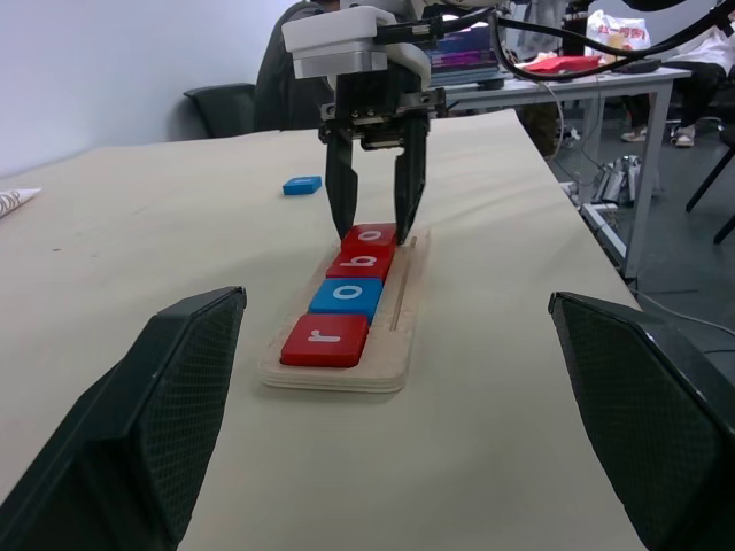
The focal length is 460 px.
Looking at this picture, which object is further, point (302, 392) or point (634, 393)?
point (302, 392)

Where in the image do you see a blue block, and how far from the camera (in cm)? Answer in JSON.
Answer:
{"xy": [303, 185], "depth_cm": 44.6}

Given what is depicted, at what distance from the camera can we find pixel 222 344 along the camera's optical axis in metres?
0.088

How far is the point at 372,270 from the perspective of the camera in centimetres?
25.6

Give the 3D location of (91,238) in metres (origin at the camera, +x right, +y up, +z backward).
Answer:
(-0.254, 0.036, -0.416)

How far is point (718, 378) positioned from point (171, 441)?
7.8 cm

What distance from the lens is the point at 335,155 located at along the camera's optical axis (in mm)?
280

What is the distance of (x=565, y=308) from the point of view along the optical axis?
0.322 ft

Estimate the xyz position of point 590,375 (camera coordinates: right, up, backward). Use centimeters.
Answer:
(4.3, -1.9, -8.5)

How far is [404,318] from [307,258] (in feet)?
0.371

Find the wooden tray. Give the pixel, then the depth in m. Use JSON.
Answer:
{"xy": [404, 325], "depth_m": 0.221}

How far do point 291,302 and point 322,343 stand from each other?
0.073 meters

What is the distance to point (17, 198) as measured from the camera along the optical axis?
510mm

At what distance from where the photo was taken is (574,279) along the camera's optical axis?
256 millimetres

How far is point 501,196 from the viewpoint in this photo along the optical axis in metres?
0.396

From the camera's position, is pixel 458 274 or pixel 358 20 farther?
pixel 458 274

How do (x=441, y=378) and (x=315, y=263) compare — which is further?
(x=315, y=263)

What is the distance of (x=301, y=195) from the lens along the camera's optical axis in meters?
0.459

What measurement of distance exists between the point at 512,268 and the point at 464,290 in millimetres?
41
